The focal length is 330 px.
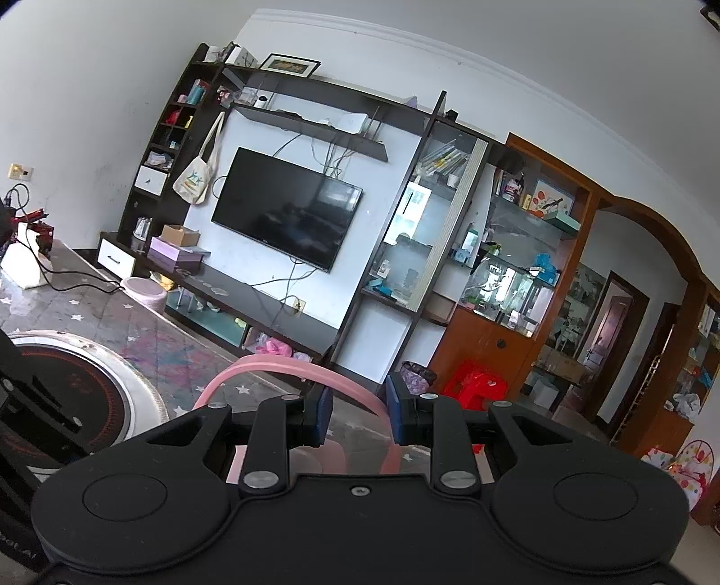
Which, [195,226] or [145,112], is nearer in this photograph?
[145,112]

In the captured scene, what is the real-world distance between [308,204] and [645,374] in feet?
14.649

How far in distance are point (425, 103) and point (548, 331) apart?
1908 millimetres

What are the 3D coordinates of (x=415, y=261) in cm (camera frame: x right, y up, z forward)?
(32.8, 22.1, 196.6)

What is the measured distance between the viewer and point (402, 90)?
2128 mm

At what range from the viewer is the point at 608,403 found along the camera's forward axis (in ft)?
11.990

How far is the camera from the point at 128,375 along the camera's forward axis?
38.8cm

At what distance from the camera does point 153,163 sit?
2.136 meters

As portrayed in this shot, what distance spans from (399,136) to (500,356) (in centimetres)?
171.9

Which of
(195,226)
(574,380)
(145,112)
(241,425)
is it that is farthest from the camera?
(574,380)

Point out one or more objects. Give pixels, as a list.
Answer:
- round black cooktop (68, 392)
- tall arched handle (270, 362)

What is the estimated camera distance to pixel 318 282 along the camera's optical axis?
2.392m

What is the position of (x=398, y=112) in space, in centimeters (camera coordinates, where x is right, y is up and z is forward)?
(24.8, 120.3, 192.3)

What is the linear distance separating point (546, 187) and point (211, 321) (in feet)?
8.898

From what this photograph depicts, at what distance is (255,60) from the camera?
211.8 centimetres

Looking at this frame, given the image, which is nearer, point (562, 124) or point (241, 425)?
point (241, 425)

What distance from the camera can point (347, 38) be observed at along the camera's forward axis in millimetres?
2122

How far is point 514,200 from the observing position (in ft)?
7.173
